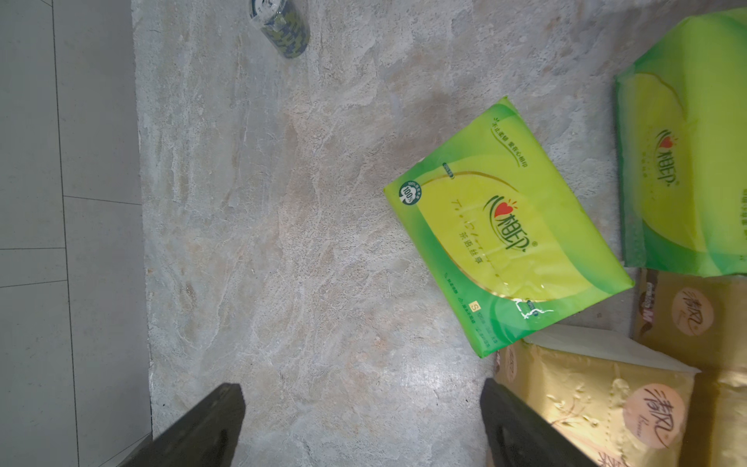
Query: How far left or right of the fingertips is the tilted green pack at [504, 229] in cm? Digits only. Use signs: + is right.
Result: 8.6
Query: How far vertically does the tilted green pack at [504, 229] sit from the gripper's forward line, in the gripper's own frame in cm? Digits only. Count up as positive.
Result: 2.3
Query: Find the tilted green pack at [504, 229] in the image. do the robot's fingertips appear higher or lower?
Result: lower
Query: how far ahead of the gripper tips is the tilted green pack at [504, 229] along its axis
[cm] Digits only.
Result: 8.4
